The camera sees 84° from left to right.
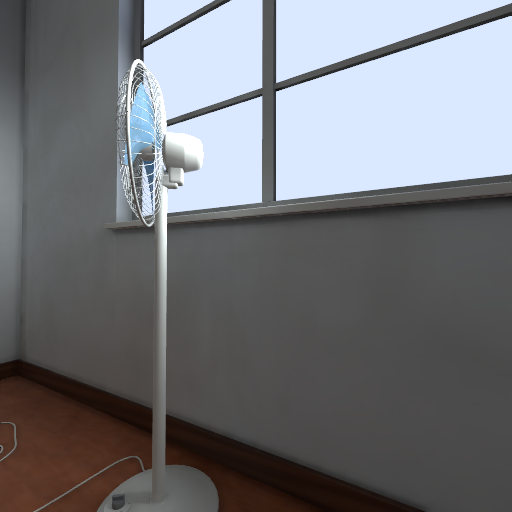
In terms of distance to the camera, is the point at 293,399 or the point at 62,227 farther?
the point at 62,227

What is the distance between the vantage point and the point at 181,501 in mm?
765

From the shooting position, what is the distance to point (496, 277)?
61.6 centimetres

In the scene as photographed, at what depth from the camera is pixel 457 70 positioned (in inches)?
29.18

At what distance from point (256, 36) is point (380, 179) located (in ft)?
2.385

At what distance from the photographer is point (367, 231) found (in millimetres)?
748

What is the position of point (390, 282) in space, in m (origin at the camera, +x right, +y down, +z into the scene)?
(0.343, 0.068, 0.719)

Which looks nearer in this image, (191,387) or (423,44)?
(423,44)

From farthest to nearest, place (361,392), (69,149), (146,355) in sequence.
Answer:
(69,149), (146,355), (361,392)

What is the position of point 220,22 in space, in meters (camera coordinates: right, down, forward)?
(-0.142, -0.937, 1.129)

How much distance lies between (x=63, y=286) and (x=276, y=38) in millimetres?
1511

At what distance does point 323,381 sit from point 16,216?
196.2 cm

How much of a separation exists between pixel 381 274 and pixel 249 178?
582mm

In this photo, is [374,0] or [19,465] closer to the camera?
[374,0]

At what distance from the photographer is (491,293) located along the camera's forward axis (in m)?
0.620

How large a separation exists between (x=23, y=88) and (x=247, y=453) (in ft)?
7.651

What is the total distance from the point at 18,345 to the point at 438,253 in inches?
86.94

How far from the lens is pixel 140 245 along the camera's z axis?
46.80 inches

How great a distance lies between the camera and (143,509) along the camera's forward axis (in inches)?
28.96

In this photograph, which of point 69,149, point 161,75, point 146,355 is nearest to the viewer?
point 146,355

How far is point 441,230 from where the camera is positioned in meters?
0.667

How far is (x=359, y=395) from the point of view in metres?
0.751

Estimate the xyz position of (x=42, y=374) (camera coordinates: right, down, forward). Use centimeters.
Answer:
(-116.7, 64.8, 153.8)
